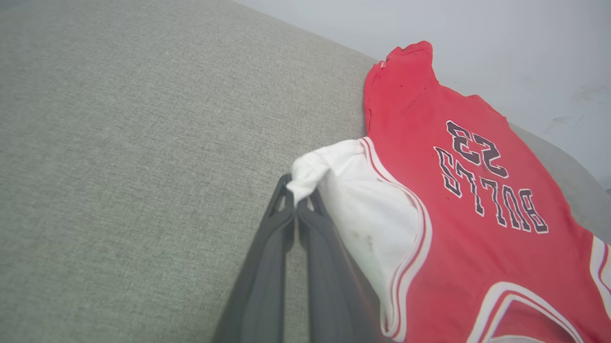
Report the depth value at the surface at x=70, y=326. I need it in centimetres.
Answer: 11.5 cm or so.
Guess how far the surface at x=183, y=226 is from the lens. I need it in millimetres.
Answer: Its depth is about 152 mm.
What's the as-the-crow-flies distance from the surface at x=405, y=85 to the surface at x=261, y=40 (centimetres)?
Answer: About 21.6 cm apart.
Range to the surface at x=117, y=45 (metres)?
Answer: About 0.224 m from the camera.
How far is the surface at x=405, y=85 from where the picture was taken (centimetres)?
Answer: Roughly 34.2 cm.
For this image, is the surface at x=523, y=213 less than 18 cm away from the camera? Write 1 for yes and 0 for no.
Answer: 0
